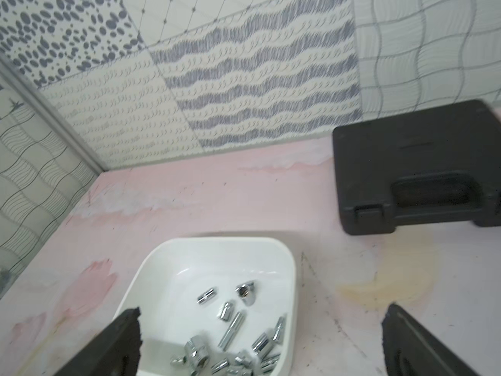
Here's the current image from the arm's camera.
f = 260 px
Query: i need the depth for the thin socket @ (240, 316)
Measure in cm. Round it. Answer in a sentence.
Result: The thin socket @ (240, 316) sits 36 cm from the camera.
Query: In this picture, the thin socket @ (240, 316) is left of the gripper or right? Answer in a sentence.
Result: In the photo, the thin socket @ (240, 316) is found to the left of the gripper.
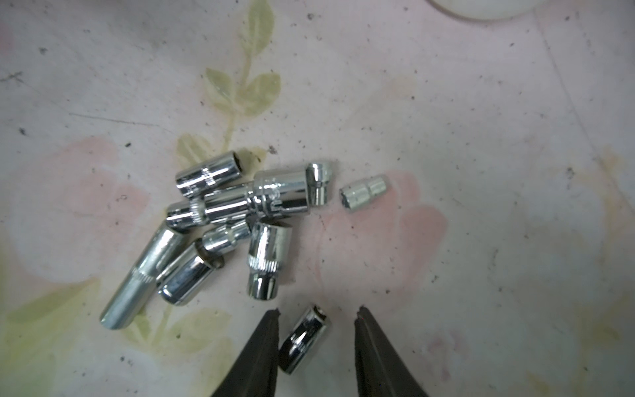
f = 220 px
Query: i need the depth for the stubby socket @ (270, 242)
Measure in cm. Round it. Answer in a sentence.
Result: The stubby socket @ (270, 242) sits 9 cm from the camera.
Query: In this picture, the stubby socket @ (270, 242) is left of the gripper or right? Answer in a sentence.
Result: In the photo, the stubby socket @ (270, 242) is found to the left of the gripper.
